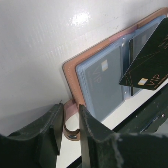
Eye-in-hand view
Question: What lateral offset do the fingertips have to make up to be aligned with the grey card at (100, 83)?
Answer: Right: 3.4 cm.

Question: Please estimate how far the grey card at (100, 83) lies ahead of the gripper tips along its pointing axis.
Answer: 2.7 cm.

